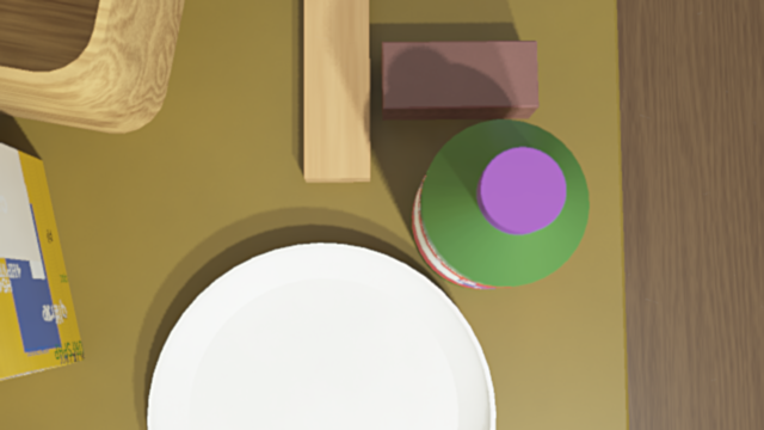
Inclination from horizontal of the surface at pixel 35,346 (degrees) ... 90
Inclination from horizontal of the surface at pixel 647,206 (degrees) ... 0
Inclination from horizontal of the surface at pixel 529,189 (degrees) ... 0
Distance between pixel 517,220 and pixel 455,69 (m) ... 0.137
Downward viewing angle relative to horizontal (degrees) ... 85
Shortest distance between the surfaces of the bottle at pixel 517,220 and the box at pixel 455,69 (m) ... 0.019
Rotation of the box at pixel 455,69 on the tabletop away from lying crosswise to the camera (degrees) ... 1
